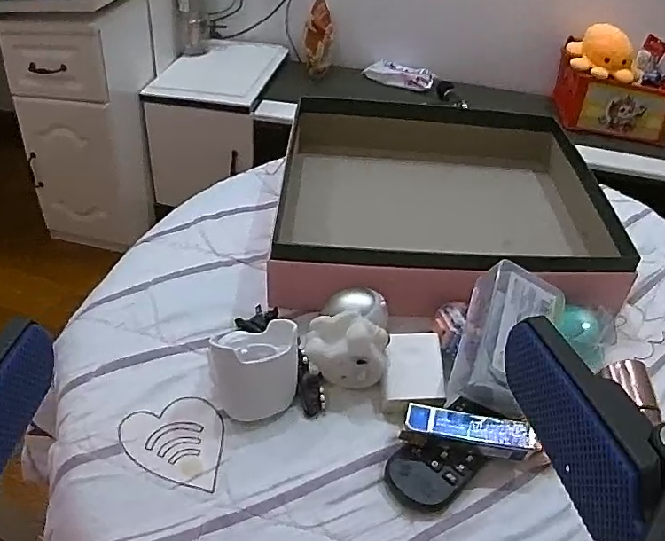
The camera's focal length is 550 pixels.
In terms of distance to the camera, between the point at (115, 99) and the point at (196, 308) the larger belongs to the point at (115, 99).
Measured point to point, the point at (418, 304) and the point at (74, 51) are 1.031 metres apart.
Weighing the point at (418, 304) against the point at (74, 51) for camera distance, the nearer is the point at (418, 304).
